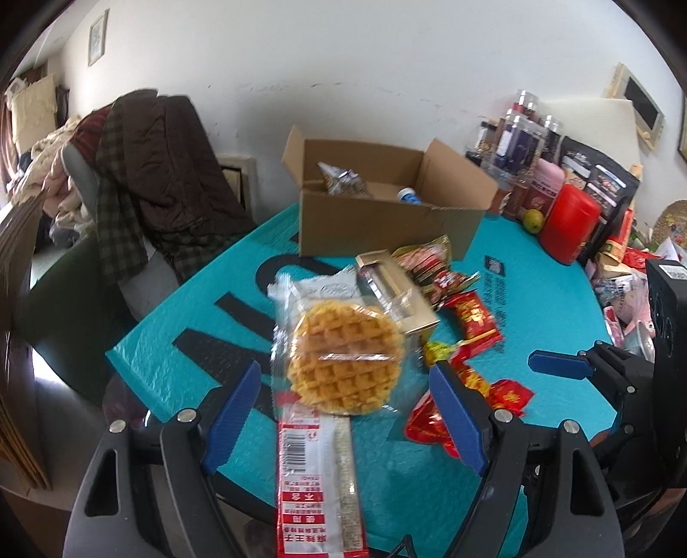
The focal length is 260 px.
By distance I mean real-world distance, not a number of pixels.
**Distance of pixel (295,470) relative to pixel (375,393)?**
The distance is about 0.080 m.

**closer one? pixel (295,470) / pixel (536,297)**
It looks like pixel (295,470) is nearer.

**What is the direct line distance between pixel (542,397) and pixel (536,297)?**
Best guess: 0.171 m.

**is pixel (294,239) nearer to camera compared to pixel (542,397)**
no

